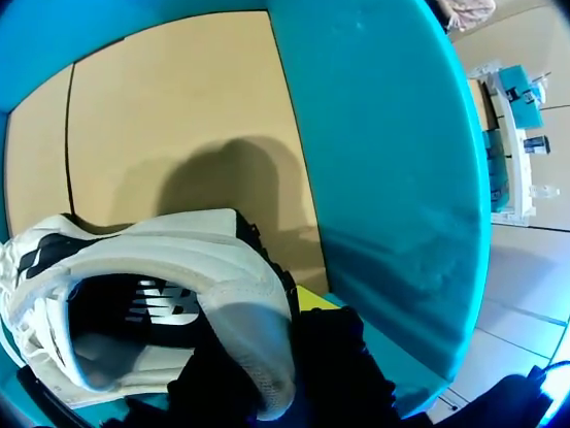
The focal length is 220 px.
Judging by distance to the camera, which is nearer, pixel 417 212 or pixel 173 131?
pixel 417 212

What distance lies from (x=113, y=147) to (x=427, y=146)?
0.655 feet

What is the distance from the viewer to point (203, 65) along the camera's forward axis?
139mm

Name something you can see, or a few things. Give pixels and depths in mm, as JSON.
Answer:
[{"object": "white shoe", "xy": [175, 264], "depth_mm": 74}]

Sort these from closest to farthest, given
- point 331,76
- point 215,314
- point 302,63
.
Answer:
point 215,314
point 331,76
point 302,63

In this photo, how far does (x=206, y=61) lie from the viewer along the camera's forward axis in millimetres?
139

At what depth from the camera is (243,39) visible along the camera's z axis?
0.144 m

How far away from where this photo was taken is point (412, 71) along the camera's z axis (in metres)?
0.055

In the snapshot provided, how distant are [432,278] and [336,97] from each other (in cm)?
10.3

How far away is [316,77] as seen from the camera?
0.381 ft

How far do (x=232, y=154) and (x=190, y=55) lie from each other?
100mm

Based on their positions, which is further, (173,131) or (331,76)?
(173,131)

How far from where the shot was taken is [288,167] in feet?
0.546

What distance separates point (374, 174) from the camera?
0.096 meters

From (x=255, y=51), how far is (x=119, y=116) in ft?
0.421

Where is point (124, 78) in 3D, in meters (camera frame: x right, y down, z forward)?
(-0.138, -0.115, 0.120)

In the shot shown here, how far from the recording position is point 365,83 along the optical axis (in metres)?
0.080

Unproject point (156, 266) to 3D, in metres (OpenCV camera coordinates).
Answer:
(-0.051, 0.021, 0.073)
